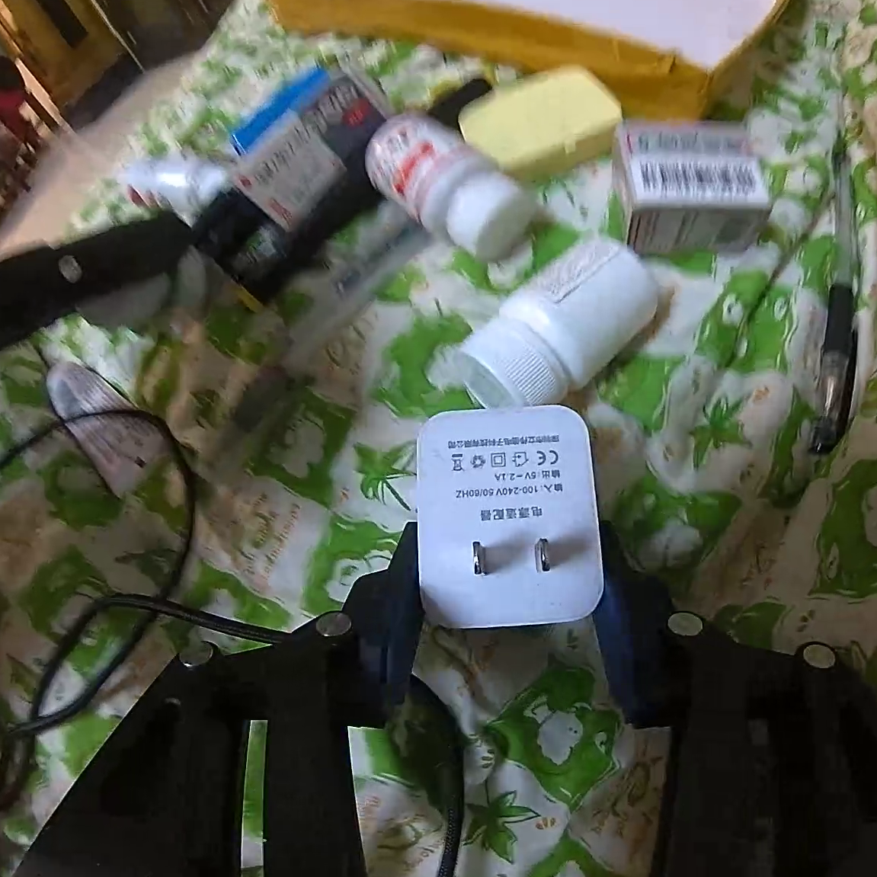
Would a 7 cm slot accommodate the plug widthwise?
Yes

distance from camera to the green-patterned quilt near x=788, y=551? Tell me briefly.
I'd say 10.1 cm.

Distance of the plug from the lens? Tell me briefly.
About 10.3 cm.

